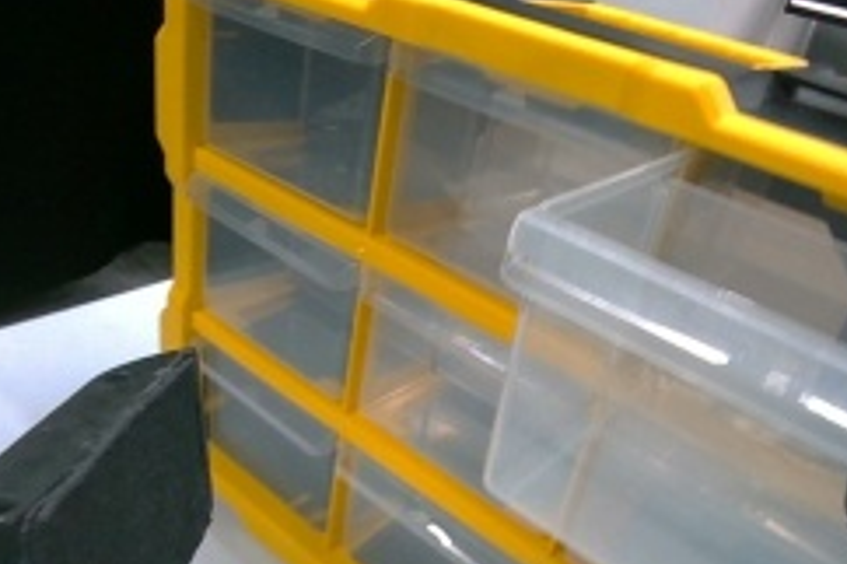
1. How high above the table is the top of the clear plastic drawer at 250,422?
Measured up from the table, the highest point of the clear plastic drawer at 250,422 is at 9.6 centimeters.
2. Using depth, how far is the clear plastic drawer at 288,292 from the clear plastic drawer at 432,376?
The straight-line distance between the clear plastic drawer at 288,292 and the clear plastic drawer at 432,376 is 9.2 centimeters.
